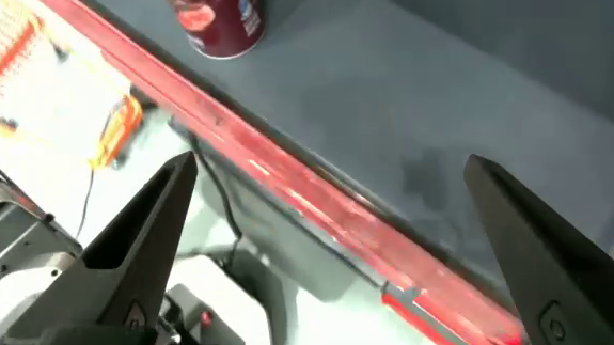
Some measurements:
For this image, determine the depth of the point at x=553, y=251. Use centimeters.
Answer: 8.4 centimeters or so.
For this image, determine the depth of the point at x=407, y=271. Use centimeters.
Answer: 24.2 centimeters or so.
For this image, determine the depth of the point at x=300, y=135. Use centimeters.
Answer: 27.5 centimeters or so.
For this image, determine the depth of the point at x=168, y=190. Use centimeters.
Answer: 10.4 centimeters or so.
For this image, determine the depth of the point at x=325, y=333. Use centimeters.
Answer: 110.4 centimeters or so.
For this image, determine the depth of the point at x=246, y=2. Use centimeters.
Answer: 26.1 centimeters or so.
